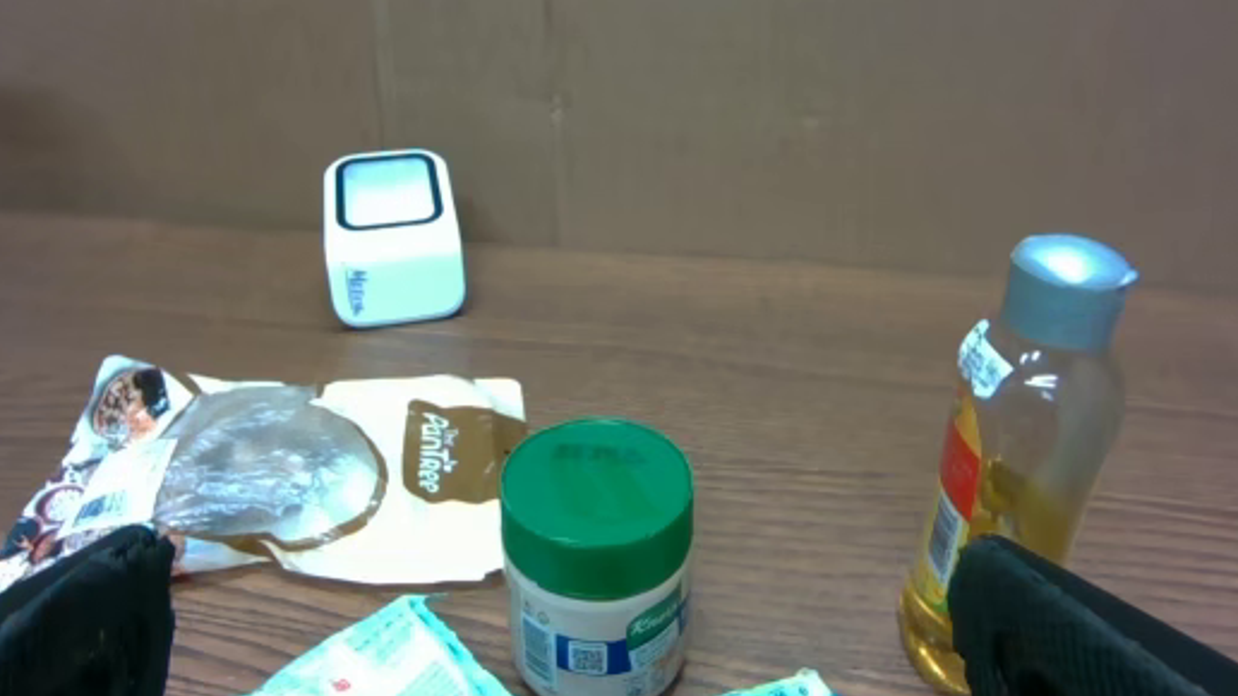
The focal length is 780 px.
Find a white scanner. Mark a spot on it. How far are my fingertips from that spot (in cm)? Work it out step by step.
Where the fingertips would meet: at (579, 573), depth ≈ 9.5 cm
White scanner: at (392, 226), depth ≈ 52.6 cm
Ahead = object depth - fingertip depth = 52.6 - 9.5 = 43.1 cm
Right of the fingertips ≈ -12.7 cm
Down from the fingertips ≈ -7.6 cm
Distance = √(ahead² + right² + down²) = √(43.1² + (-12.7)² + (-7.6)²) = 45.6 cm
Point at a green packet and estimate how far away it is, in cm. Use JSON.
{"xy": [392, 670], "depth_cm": 26.2}
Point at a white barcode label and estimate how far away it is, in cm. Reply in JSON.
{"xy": [984, 366], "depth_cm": 24.4}
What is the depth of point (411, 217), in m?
0.536
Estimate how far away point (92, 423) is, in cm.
38.9
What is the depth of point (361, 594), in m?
0.325
